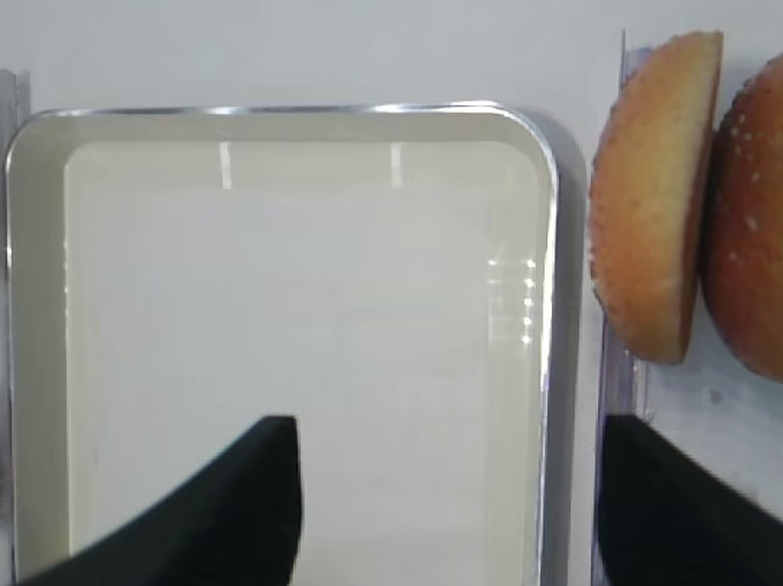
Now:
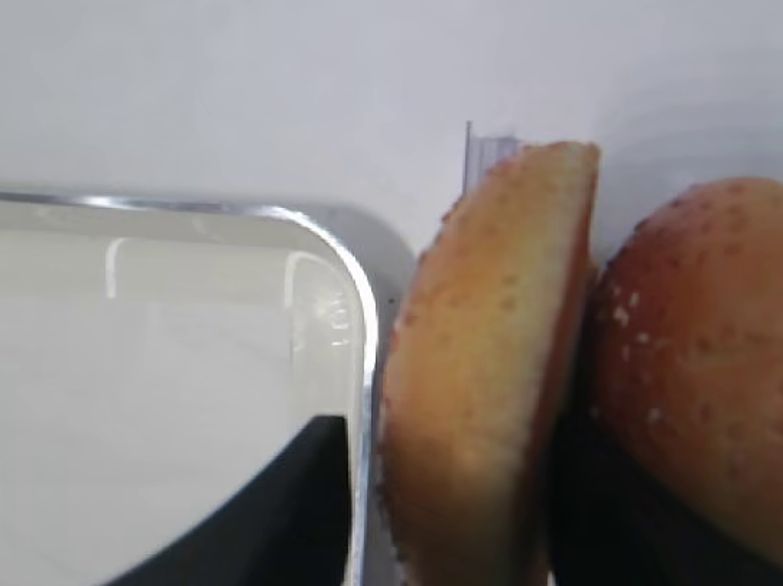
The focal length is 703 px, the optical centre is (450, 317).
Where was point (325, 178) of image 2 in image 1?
[513, 94]
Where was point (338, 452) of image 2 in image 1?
on the gripper
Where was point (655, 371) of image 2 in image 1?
[756, 153]
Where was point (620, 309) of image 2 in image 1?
[734, 129]
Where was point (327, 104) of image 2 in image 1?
[515, 41]
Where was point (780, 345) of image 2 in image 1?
out of view
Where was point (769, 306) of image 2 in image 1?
out of view
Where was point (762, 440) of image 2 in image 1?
out of view
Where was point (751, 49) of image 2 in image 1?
out of view
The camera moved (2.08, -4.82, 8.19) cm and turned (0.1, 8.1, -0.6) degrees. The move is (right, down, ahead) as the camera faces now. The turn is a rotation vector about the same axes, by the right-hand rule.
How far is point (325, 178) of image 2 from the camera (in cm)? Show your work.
In image 1: (513, 94)
Lens distortion: small
With the camera's turn undone = (513, 94) rotated by (-0.1, -8.1, 0.6) degrees = (416, 96)
Disparity in x = 416 - 325 = 91 px
Pixels from centre = 416 - 450 = -34 px
Depth = (focal length · move right - pixels from centre · move ahead) / disparity = (703 · 2.08 - (-34) · 8.19) / 91 = (1462.24 - (-278.46)) / 91 = 1740.7 / 91 = 19.1 cm
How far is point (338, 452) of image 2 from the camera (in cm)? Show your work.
In image 1: it moves with the camera, so can't triangulate
Estimated depth ≈ 10.8 cm
